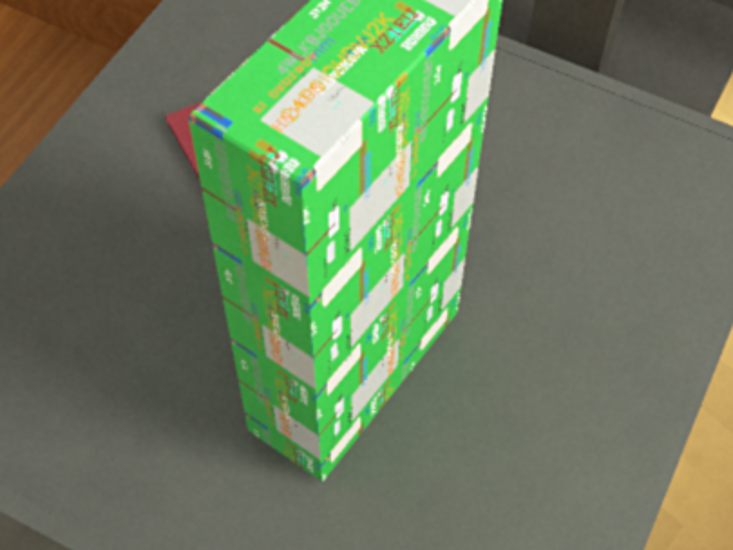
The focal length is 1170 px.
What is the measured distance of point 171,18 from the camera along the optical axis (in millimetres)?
550

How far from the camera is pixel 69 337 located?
0.462 metres

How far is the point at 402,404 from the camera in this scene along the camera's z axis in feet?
1.468

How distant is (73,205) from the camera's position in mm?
494

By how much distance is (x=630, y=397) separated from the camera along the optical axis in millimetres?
449

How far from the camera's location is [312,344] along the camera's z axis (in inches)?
13.36

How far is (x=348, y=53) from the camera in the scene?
0.959 ft

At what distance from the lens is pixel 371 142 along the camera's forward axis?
29.4 cm

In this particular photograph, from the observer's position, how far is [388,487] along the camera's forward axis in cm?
43.0
